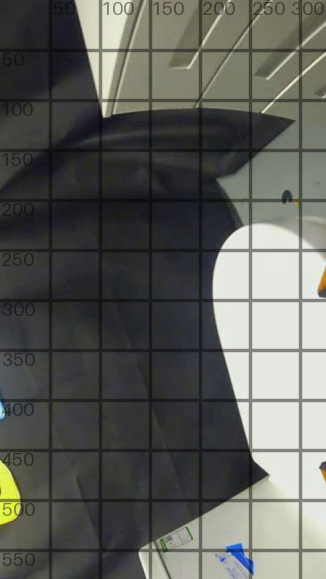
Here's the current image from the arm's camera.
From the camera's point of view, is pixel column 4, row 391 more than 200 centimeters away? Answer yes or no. No.
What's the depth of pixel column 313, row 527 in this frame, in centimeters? About 36.5 centimeters.
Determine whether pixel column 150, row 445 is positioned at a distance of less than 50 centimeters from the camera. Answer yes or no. No.
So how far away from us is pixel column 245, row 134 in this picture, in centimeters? About 97.4 centimeters.
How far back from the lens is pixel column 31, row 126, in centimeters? About 80.4 centimeters.
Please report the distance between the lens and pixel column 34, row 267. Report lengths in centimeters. About 111.3 centimeters.
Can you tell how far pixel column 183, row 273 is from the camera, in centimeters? About 118.2 centimeters.
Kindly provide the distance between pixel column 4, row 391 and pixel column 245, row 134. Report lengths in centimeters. About 127.0 centimeters.
